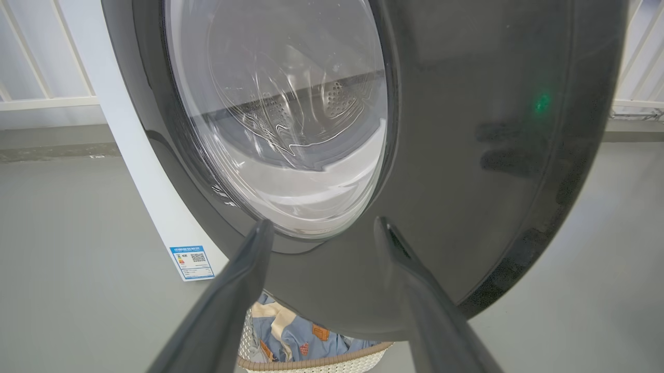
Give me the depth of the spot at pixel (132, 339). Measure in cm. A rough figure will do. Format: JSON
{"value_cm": 48}
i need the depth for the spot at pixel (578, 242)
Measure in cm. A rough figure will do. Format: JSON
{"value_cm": 72}
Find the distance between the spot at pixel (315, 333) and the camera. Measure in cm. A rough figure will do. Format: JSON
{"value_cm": 44}
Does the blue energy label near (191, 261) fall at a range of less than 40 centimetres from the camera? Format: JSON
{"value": false}
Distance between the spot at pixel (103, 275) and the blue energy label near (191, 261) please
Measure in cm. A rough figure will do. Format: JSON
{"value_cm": 27}
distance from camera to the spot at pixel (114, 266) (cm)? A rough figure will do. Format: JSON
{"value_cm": 63}
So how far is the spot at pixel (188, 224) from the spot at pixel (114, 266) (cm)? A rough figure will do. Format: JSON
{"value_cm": 33}
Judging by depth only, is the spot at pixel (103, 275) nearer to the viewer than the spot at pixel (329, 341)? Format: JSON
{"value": false}
